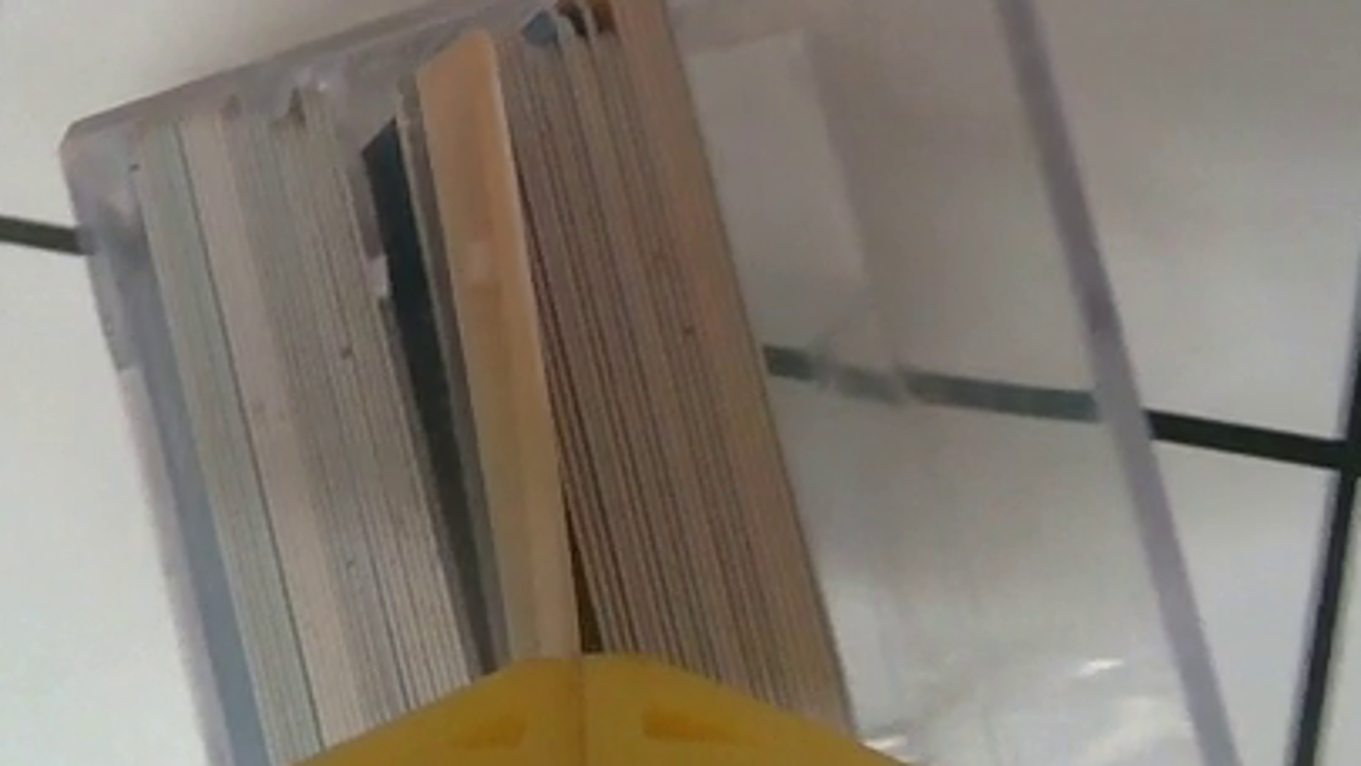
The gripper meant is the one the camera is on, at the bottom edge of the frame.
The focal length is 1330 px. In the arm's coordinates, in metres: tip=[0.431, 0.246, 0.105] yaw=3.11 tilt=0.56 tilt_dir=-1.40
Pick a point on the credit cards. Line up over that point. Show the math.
Credit cards: pixel (643, 330)
Where the gripper would land: (665, 548)
Offset right in the image ≈ 0.004 m
Offset up in the image ≈ 0.029 m
Image right, in the arm's axes = (cos(yaw), sin(yaw)) = (cos(3.11), sin(3.11)) = (-1.000, 0.032)
Image up, in the arm's axes = (-sin(yaw), cos(yaw)) = (-0.032, -1.000)
Move = offset right × image right + offset up × image up = 0.004 × (-1.000, 0.032) + 0.029 × (-0.032, -1.000) = (-0.005, -0.029) m
Goal = tip + move = (0.431, 0.246) + (-0.005, -0.029) = (0.426, 0.217) m
Length of the move = √((-0.005)² + (-0.029)²) = 0.029 m
Lined up already (within 0.02 m)? 0.029 ≥ 0.02, so no
